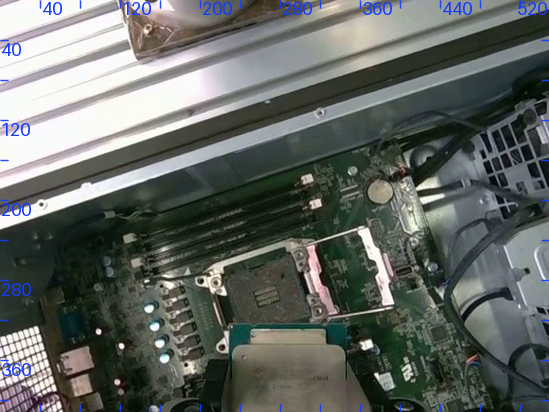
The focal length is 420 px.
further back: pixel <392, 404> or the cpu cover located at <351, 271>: the cpu cover located at <351, 271>
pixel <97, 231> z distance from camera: 33.1 cm
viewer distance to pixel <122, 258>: 33.8 cm
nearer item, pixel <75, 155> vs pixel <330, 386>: pixel <330, 386>
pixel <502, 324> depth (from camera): 34.8 cm
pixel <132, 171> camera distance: 19.8 cm
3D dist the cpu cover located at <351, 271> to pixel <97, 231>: 20.7 cm
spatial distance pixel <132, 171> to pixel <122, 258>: 16.2 cm
